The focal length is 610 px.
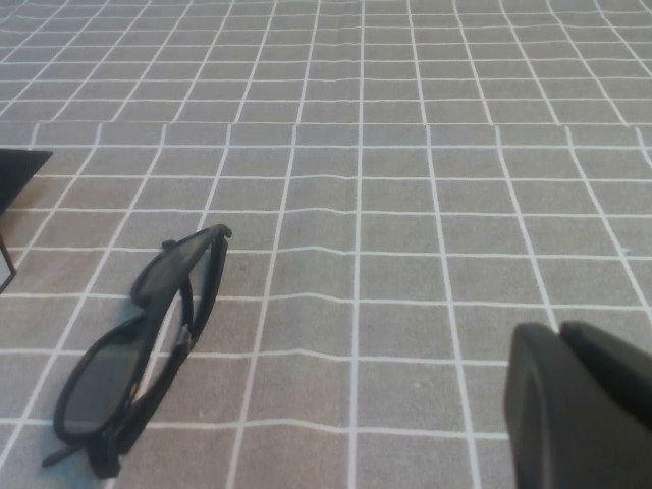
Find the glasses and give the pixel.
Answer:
(138, 351)

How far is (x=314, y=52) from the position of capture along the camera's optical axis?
1.900ft

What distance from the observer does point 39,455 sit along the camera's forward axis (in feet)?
0.843

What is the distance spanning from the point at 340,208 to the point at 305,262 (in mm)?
57

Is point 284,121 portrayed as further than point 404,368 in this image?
Yes

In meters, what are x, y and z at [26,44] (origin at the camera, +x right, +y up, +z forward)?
(-0.282, 0.201, 0.601)

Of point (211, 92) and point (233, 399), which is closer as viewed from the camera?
point (233, 399)

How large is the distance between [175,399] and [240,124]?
257 millimetres

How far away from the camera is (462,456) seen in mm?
255

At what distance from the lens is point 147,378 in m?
0.287

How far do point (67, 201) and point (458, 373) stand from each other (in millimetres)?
269

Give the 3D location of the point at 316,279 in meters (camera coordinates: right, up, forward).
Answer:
(-0.001, -0.016, 0.339)

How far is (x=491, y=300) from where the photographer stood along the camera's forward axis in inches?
12.82

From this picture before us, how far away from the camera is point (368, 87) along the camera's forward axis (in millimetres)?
522

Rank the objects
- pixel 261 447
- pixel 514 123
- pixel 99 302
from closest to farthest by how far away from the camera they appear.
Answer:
1. pixel 261 447
2. pixel 99 302
3. pixel 514 123

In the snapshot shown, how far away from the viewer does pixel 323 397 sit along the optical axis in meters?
0.278

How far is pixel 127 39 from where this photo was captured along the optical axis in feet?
2.000

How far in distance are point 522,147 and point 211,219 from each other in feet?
0.753
